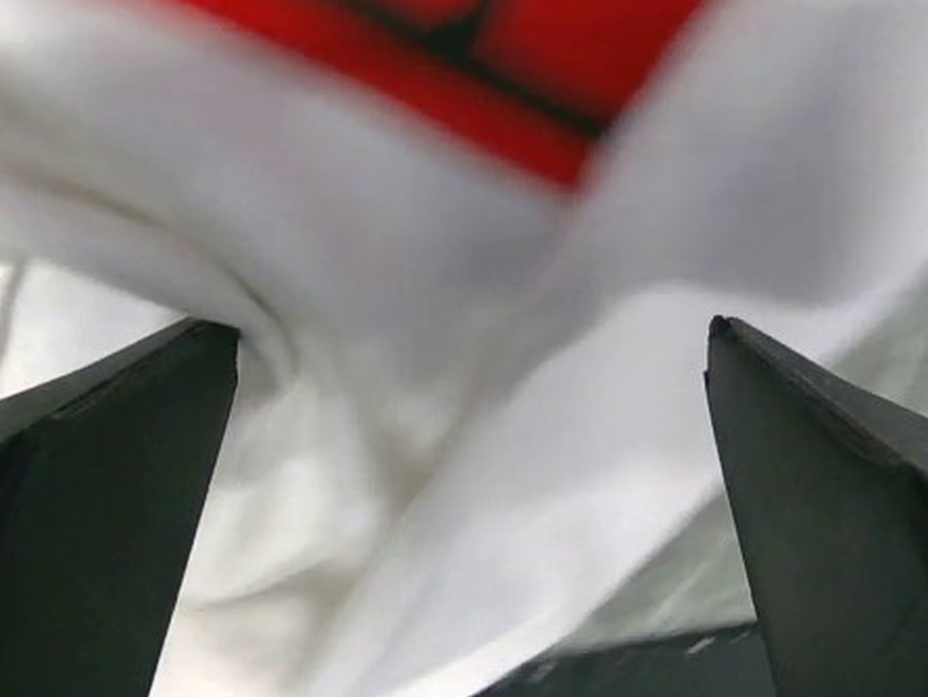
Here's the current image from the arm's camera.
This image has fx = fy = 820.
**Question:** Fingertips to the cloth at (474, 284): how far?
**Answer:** 1.4 centimeters

